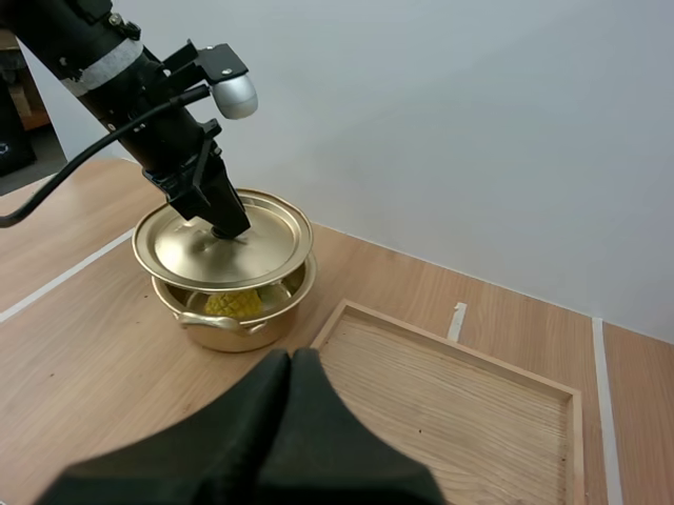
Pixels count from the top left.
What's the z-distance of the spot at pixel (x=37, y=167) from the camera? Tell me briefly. It's about 215.7 centimeters away.
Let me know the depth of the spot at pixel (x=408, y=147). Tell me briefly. The camera is 49.3 centimeters from the spot at pixel (x=408, y=147).
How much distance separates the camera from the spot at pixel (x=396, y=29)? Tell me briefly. The depth is 42.2 centimeters.
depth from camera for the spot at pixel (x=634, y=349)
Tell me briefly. About 48.1 centimeters from the camera.
